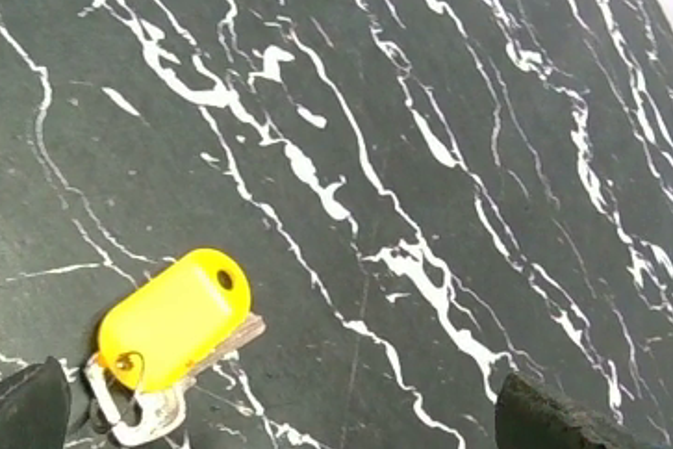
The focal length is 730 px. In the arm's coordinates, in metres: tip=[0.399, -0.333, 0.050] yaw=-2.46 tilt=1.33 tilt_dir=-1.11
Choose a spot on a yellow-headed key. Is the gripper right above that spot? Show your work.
Yellow-headed key: pixel (169, 325)
Where the gripper would land: (186, 417)
Gap right in the picture: about -0.010 m
Gap up in the picture: about 0.017 m
Picture right, in the arm's axes = (cos(yaw), sin(yaw)) = (cos(-2.46), sin(-2.46)) = (-0.777, -0.630)
Picture up, in the arm's axes = (-sin(yaw), cos(yaw)) = (0.630, -0.777)
Move = gap right * picture right + gap up * picture up = -0.010 * (-0.777, -0.630) + 0.017 * (0.630, -0.777) = (0.018, -0.007) m
New position = tip + move = (0.399, -0.333) + (0.018, -0.007) = (0.417, -0.340) m
Distance to move = sqrt(0.018^2 + (-0.007)^2) = 0.019 m
Lined up (within 0.02 m)? 0.019 < 0.02, so yes
